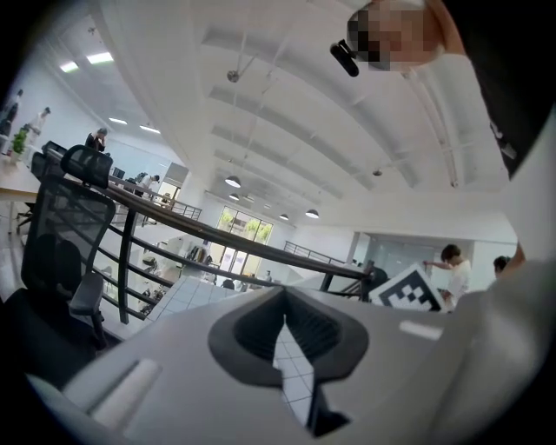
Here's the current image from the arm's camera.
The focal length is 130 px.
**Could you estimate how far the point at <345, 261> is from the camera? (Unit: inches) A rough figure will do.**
170

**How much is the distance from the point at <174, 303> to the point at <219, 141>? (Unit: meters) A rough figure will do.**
5.06

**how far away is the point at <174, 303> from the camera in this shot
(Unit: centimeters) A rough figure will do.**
33

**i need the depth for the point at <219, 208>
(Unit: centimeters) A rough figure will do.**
586

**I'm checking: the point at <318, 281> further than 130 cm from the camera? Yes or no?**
Yes

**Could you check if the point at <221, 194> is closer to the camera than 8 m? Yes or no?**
Yes

